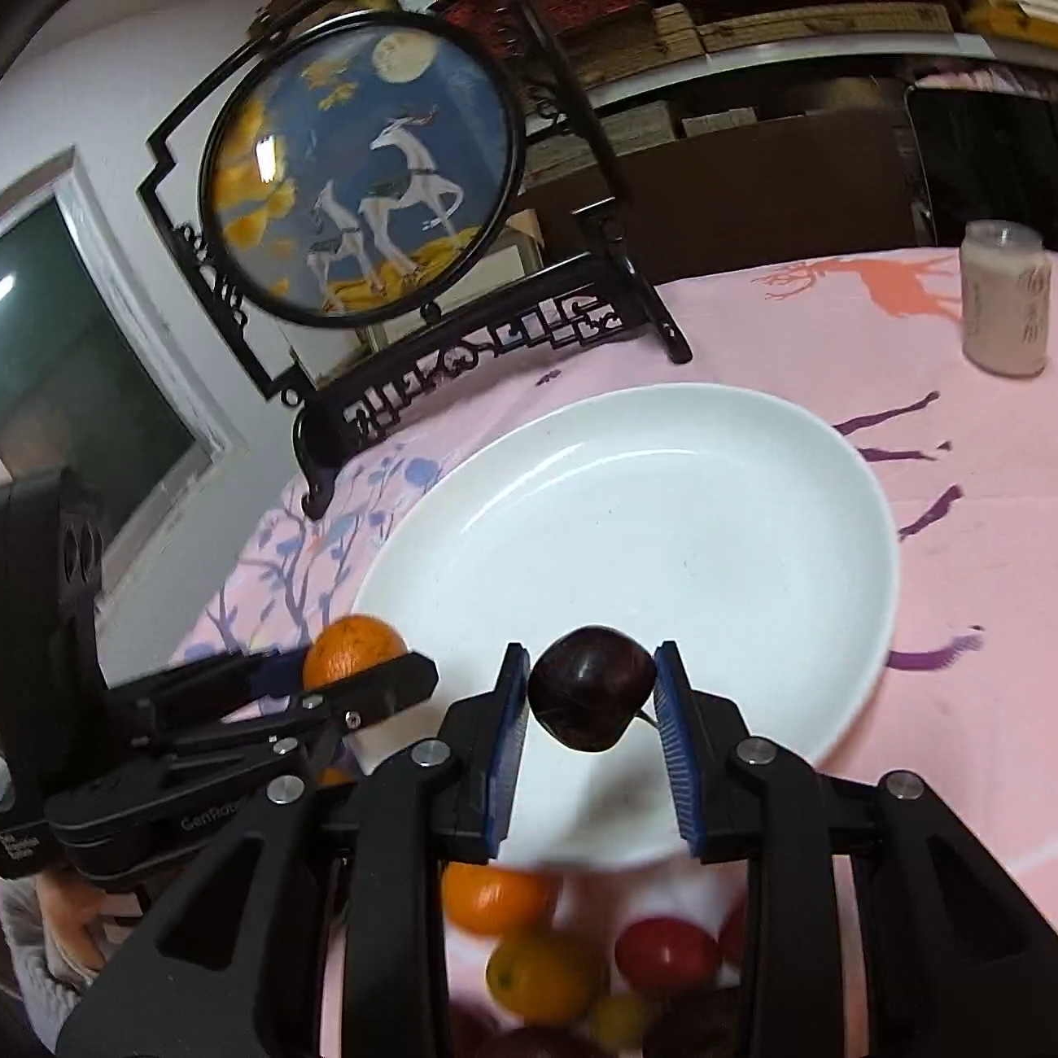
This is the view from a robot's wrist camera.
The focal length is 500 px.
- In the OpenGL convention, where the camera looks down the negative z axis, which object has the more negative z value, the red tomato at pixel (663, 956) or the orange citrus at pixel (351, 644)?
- the orange citrus
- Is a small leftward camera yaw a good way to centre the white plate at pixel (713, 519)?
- no
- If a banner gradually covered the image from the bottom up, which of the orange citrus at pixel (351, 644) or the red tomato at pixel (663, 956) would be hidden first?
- the red tomato
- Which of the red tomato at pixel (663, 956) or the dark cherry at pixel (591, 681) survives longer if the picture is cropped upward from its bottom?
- the dark cherry
